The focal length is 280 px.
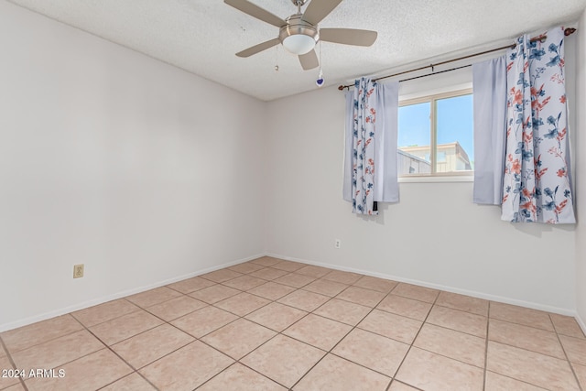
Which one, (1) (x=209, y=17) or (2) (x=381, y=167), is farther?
(2) (x=381, y=167)

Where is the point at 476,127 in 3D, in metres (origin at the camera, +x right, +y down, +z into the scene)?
(1.77, -0.65, 2.66)

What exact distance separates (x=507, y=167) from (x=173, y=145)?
333 centimetres

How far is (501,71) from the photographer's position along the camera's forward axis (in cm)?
252

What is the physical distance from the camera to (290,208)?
4117 mm

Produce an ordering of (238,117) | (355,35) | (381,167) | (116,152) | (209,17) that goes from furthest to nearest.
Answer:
1. (238,117)
2. (381,167)
3. (116,152)
4. (209,17)
5. (355,35)

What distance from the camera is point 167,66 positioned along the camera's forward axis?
304 cm

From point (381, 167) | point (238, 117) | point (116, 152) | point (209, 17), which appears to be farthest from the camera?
point (238, 117)

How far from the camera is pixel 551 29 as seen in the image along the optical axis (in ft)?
7.50

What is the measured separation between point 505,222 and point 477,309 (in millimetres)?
846

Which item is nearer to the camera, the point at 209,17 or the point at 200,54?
the point at 209,17

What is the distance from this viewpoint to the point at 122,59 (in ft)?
8.77

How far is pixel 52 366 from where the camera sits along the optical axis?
164 centimetres

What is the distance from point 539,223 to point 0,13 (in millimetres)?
4615

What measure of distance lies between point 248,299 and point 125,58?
264 centimetres

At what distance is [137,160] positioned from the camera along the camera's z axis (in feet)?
9.22

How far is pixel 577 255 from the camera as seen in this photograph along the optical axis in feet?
7.41

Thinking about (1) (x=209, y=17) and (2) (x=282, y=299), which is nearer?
(1) (x=209, y=17)

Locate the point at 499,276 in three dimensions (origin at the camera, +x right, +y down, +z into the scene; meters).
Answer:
(1.95, 0.76, 2.61)

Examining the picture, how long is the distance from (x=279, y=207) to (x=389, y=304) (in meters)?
2.18

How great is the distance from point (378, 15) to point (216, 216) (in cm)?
281

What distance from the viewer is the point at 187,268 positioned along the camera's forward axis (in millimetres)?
3289

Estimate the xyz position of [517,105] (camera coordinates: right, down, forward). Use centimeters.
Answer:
(194, -77, 238)
